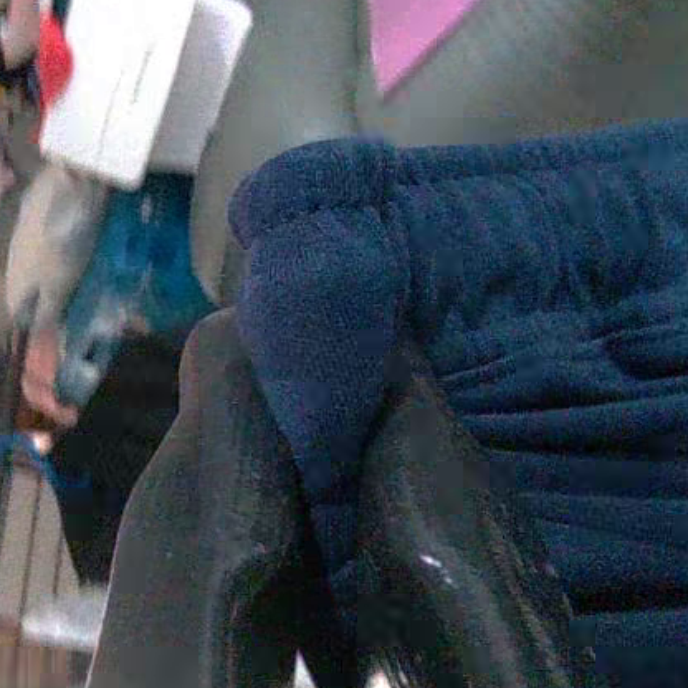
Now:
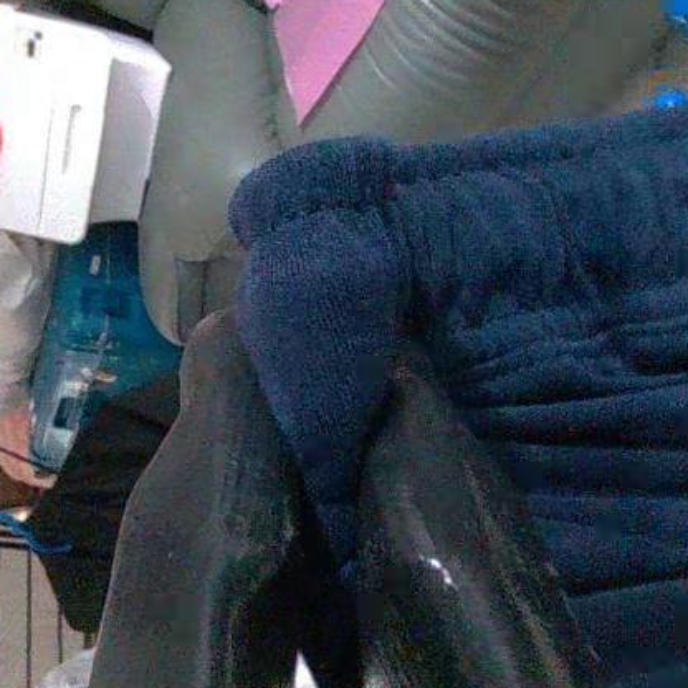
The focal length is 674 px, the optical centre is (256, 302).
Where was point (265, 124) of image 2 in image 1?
[343, 90]
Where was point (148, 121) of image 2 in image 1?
[221, 72]
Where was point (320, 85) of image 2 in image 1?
[407, 58]
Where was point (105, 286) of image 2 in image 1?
[151, 233]
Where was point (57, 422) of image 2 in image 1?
[86, 358]
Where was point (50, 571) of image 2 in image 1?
[62, 502]
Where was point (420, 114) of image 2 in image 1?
[509, 105]
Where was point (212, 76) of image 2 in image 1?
[294, 33]
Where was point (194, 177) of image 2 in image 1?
[261, 135]
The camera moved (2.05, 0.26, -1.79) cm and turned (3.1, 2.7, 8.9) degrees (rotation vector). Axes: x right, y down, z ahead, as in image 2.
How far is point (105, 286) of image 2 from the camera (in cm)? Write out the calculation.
Same point in image 1: (151, 233)
Lens distortion: small
Without the rotation = (151, 233) rotated by (-3.1, -2.7, -8.9) degrees = (112, 289)
Parallax in x = 112 − 105 = 7 px, too small to triangulate
Depth ≈ 123.8 cm
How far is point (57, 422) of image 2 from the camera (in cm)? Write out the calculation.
Same point in image 1: (86, 358)
Lens distortion: small
Without the rotation = (86, 358) rotated by (-3.1, -2.7, -8.9) degrees = (64, 424)
Parallax in x = 64 − 57 = 7 px, too small to triangulate
Depth ≈ 136.7 cm
